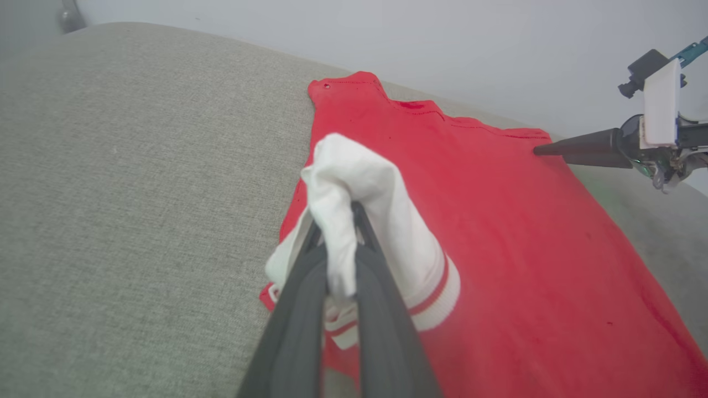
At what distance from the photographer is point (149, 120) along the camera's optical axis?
0.727 ft

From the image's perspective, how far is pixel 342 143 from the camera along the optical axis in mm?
82

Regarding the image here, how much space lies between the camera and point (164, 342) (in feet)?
0.43

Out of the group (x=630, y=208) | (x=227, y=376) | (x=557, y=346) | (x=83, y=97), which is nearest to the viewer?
(x=227, y=376)

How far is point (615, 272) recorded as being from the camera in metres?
0.23

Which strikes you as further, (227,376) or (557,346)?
(557,346)

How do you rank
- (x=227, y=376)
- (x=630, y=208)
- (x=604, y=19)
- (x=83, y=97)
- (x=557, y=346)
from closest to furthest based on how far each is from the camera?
(x=227, y=376) → (x=557, y=346) → (x=83, y=97) → (x=630, y=208) → (x=604, y=19)

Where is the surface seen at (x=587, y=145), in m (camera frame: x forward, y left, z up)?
(0.291, -0.259, 0.047)

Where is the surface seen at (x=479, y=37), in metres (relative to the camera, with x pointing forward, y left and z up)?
(0.511, -0.243, 0.288)

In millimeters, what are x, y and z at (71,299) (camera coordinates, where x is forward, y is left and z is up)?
(132, 145, -57)

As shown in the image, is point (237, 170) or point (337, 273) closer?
point (337, 273)

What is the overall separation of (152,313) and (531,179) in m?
0.35

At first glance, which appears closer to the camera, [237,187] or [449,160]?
[237,187]

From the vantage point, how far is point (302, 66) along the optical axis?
0.36 m

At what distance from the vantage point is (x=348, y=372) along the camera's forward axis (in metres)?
0.14

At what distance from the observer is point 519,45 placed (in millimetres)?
511

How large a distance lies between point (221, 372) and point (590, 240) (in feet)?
1.05

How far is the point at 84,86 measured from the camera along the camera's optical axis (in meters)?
0.23

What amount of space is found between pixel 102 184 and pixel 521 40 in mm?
652

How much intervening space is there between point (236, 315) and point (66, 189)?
141 mm

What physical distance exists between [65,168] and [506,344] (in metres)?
0.31

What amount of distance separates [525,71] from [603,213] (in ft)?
1.25

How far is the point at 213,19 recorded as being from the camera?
55.1cm
